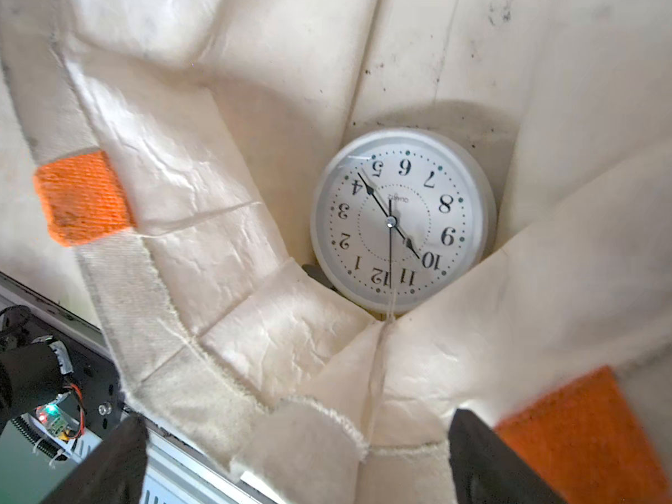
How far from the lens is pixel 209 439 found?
0.16 metres

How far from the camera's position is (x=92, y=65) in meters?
0.16

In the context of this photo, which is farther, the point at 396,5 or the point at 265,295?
the point at 396,5

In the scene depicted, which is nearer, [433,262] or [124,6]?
[124,6]

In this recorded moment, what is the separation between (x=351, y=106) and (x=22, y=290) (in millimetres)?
441

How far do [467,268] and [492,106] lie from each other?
106 millimetres

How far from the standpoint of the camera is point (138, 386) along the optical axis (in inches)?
6.07

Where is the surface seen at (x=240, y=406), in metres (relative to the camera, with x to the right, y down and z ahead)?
(-0.044, 0.064, 0.167)

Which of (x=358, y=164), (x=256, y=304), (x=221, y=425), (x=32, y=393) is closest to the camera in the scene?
(x=221, y=425)

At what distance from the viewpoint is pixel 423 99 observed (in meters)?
0.26

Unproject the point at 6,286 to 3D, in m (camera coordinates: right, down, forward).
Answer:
(-0.410, 0.040, 0.419)

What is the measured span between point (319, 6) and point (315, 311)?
0.19m

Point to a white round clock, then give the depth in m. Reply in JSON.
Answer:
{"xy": [401, 221], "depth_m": 0.228}

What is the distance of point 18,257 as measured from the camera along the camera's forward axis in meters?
0.40

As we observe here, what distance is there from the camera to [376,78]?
270mm

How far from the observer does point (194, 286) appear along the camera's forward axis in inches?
7.01

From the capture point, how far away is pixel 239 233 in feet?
0.68

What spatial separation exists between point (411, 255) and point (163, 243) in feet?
0.45
